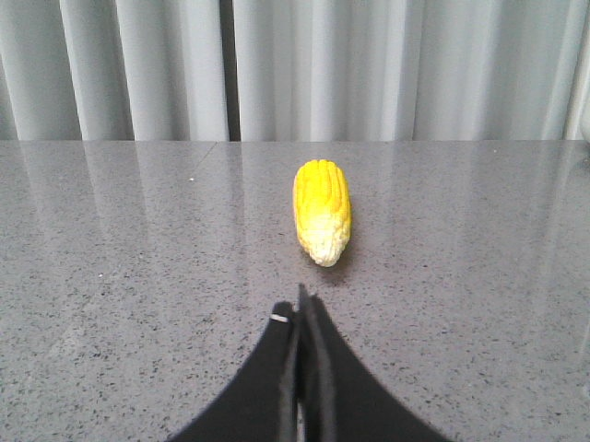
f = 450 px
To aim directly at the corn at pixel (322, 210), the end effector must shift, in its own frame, down.
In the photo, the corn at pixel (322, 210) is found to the right of the gripper.
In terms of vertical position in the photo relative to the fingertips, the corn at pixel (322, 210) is further up.
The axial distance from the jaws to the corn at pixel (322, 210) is 22.0 cm.
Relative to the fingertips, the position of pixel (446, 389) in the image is lower.
